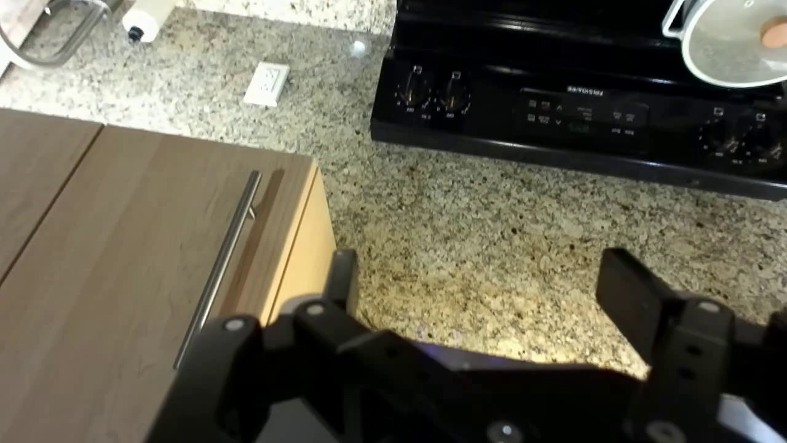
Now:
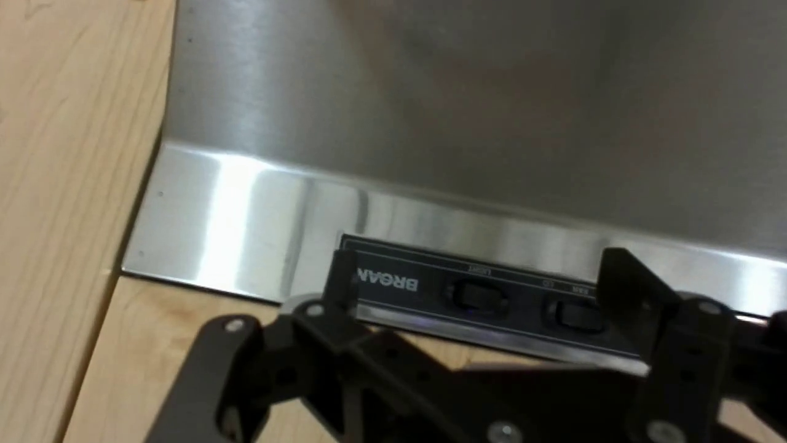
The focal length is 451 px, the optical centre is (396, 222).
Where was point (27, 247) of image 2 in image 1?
out of view
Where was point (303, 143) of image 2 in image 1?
out of view
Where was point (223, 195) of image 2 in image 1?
out of view
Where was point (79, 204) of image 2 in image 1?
out of view
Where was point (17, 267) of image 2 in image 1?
out of view
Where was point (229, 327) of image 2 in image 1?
on the gripper
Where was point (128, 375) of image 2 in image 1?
out of view
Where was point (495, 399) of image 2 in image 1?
on the gripper
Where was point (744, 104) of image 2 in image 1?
out of view
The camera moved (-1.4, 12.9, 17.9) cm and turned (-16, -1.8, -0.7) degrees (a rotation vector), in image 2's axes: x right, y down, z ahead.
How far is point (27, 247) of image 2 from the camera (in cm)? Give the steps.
Match in image 1: out of view, so can't triangulate
Estimated depth ≈ 21.2 cm
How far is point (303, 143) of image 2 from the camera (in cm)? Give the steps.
Match in image 1: out of view, so can't triangulate
Estimated depth ≈ 20.8 cm
